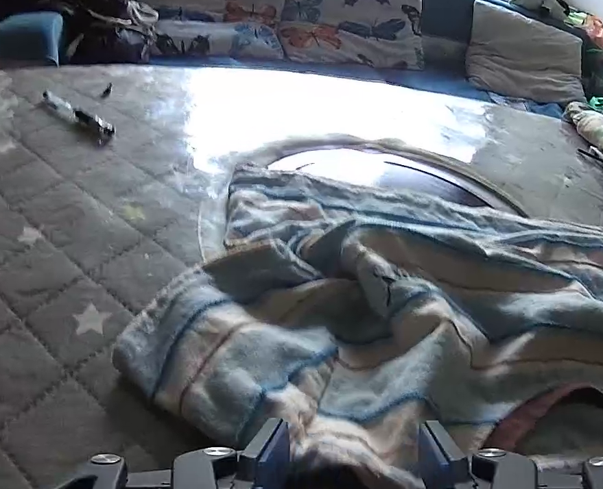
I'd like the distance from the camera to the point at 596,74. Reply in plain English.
85.2 inches.
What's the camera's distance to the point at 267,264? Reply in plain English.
Somewhere near 11.8 inches.
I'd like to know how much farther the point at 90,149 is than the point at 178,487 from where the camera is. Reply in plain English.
Approximately 13.6 inches.
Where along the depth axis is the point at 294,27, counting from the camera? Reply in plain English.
Looks like 72.5 inches.
